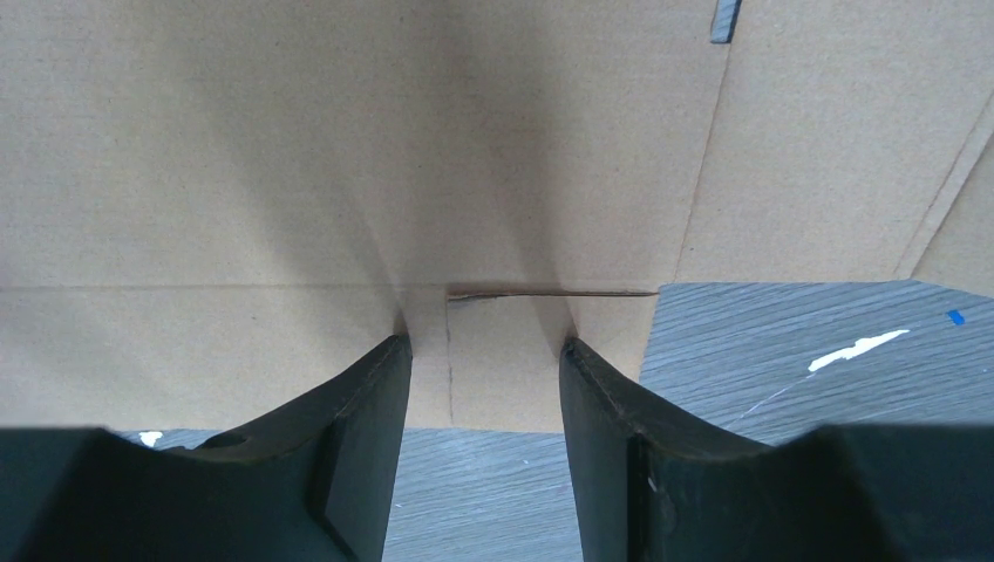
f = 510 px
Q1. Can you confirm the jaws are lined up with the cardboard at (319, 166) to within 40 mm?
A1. nope

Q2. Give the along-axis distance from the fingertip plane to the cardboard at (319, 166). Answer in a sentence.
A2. Looking down the gripper's axis, the fingertips are behind the cardboard at (319, 166) by 14 mm.

